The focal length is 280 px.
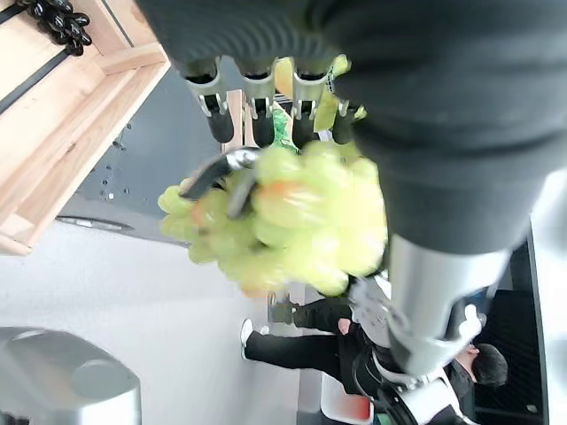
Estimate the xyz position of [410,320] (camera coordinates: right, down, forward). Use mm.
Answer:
(45, 34, 103)

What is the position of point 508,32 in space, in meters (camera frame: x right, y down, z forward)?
(0.034, -0.031, 0.043)

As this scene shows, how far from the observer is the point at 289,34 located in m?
0.068

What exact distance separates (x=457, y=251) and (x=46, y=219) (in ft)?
1.113

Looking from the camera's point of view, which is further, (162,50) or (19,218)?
(162,50)

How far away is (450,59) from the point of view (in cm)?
4.7

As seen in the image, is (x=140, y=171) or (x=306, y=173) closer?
(x=306, y=173)

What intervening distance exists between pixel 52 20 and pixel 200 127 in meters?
0.430

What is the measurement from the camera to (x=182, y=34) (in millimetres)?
70

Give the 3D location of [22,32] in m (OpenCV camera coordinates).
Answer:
(-0.371, -0.273, 0.378)

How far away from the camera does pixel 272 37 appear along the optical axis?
0.069 meters

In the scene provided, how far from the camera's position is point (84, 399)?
0.624 feet

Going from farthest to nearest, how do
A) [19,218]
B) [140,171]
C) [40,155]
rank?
[140,171] > [40,155] > [19,218]

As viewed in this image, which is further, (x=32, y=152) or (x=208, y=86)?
(x=32, y=152)

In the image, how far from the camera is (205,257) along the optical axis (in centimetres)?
18.2

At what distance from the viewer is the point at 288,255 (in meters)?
0.146

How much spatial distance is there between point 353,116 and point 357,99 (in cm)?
9.5

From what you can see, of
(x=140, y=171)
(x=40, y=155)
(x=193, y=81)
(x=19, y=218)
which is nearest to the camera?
(x=193, y=81)

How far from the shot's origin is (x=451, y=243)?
0.232ft

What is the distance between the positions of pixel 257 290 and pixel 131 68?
519 mm

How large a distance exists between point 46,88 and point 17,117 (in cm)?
6.9

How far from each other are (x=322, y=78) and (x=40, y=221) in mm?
294

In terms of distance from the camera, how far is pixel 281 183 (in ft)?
0.450
